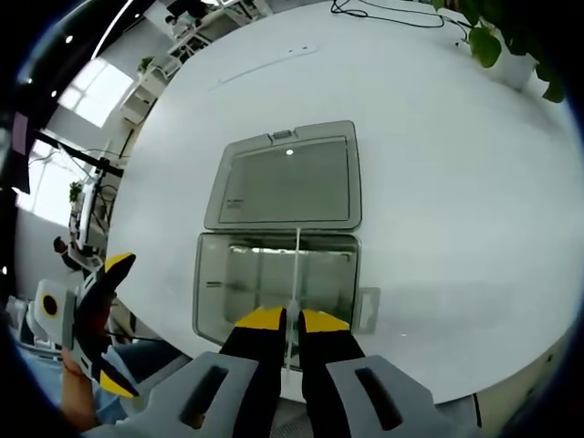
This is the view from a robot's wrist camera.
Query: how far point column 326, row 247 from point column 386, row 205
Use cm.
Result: ~7.3 cm.
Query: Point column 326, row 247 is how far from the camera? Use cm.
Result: ~18.5 cm.
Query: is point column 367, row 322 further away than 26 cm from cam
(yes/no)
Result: No.
